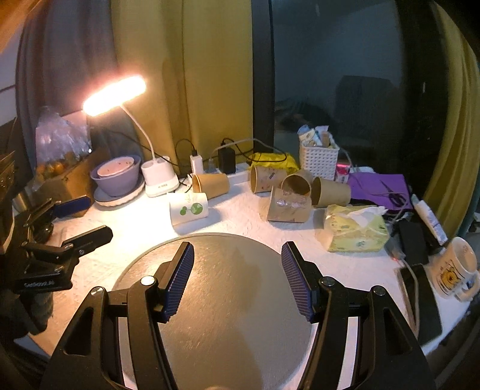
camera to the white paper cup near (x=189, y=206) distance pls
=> 35.9 centimetres
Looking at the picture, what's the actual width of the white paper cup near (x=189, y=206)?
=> 7.8 centimetres
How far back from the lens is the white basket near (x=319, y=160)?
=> 43.9 centimetres
